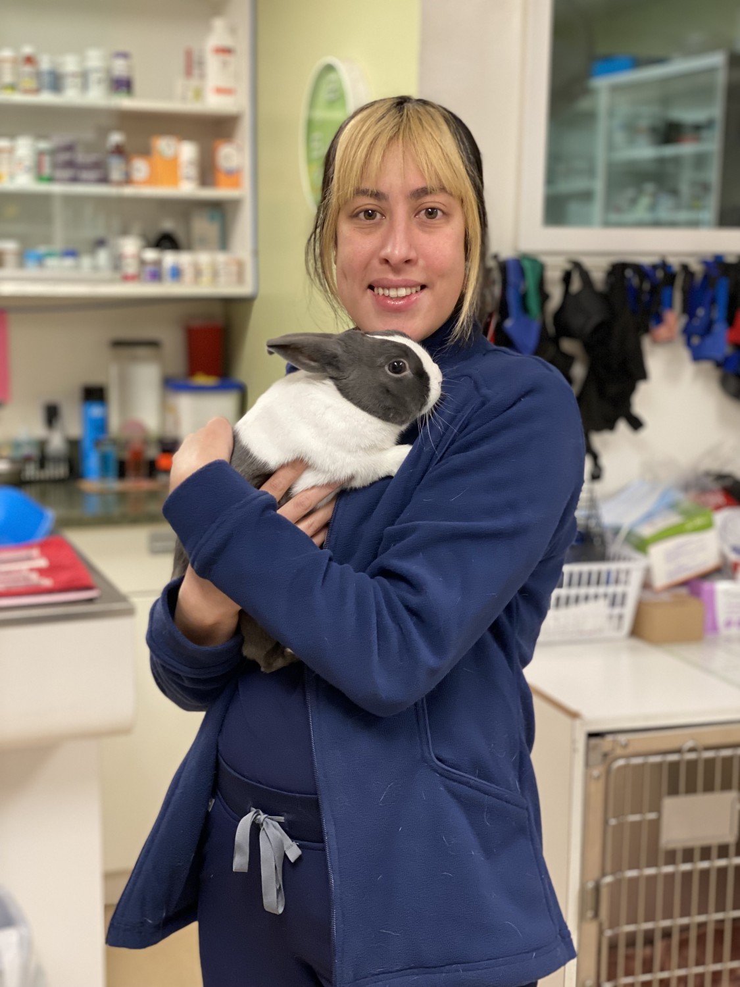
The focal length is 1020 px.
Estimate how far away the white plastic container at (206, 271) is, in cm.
304.5
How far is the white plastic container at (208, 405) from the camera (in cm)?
301.2
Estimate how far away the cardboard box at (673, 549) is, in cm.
220.5
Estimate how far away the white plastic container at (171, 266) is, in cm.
302.9
